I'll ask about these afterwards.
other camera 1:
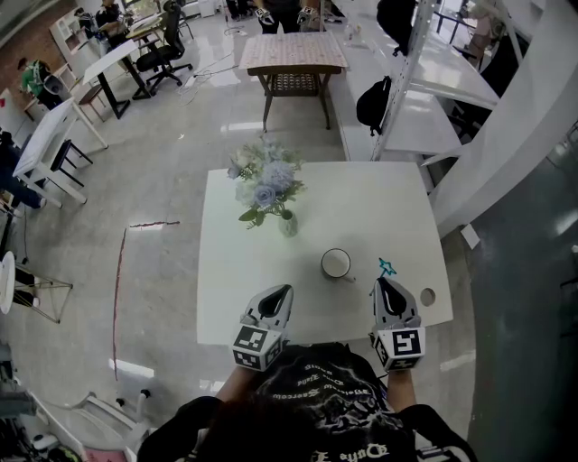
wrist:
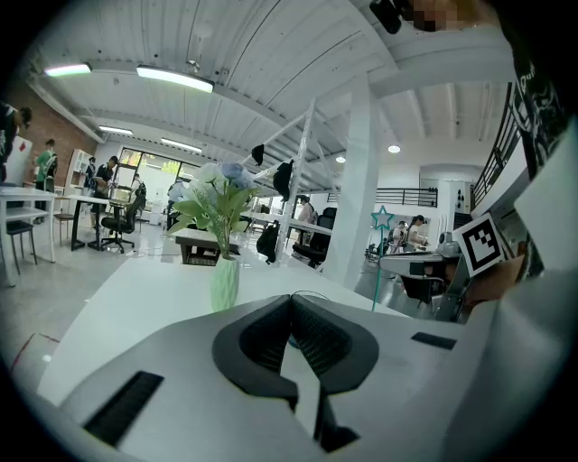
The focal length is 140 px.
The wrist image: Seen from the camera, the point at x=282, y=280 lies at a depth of 55.8 cm.
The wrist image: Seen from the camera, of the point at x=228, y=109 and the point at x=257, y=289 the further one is the point at x=228, y=109.
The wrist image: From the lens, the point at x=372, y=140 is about 100.2 cm away.
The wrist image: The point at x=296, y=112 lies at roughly 210.3 cm from the camera.
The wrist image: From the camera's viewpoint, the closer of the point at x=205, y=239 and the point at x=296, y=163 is the point at x=296, y=163.
